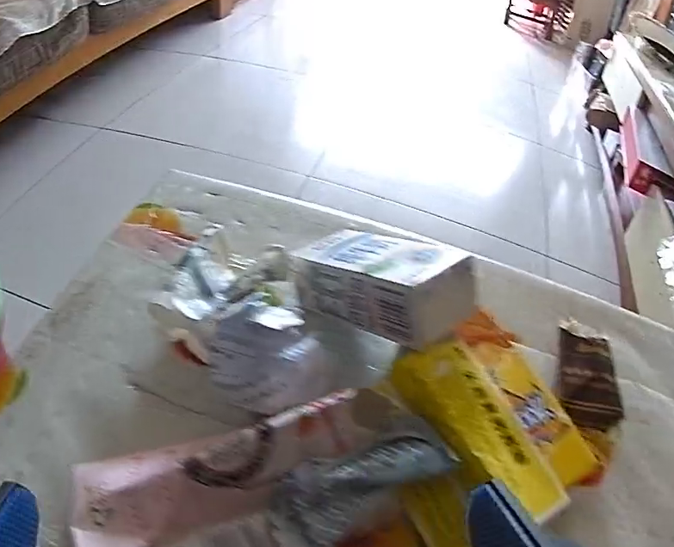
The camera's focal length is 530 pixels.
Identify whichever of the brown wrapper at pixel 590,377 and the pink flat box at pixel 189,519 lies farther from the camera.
Looks like the brown wrapper.

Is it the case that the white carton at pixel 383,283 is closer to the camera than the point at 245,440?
no

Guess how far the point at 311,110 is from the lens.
Depth: 151 centimeters.

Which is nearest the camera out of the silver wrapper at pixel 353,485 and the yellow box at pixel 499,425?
Looks like the silver wrapper.

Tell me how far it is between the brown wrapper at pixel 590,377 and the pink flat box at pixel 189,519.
Best guess: 26 centimeters.

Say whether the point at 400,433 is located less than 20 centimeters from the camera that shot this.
no

